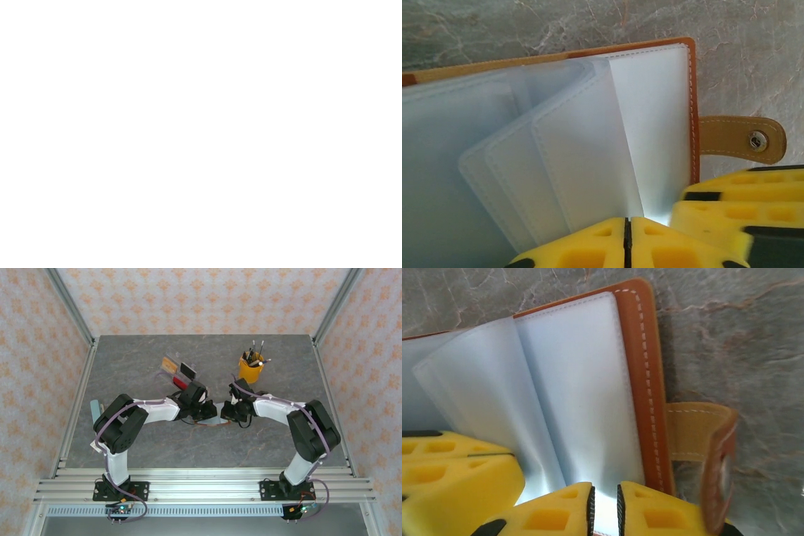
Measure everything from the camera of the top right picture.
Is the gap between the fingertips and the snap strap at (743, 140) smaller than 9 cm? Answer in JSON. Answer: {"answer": true}
